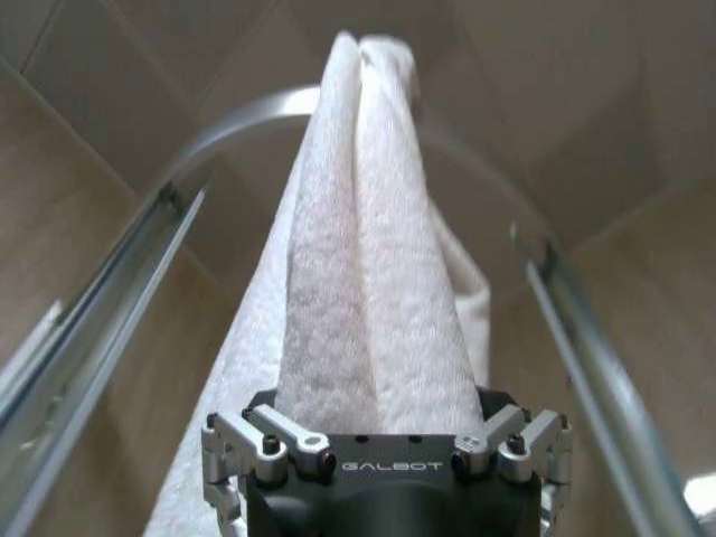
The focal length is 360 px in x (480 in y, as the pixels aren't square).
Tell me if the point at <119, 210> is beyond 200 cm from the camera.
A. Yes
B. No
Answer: B
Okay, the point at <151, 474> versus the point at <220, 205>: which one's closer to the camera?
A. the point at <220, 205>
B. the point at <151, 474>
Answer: B
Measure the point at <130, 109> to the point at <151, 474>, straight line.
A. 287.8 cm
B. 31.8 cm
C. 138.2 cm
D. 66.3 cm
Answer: D
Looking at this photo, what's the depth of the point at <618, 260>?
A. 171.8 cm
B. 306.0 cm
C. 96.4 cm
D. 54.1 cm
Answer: C
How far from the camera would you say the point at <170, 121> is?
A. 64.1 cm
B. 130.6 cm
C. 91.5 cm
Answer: C
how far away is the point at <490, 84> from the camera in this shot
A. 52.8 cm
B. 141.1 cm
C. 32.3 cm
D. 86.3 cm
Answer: D
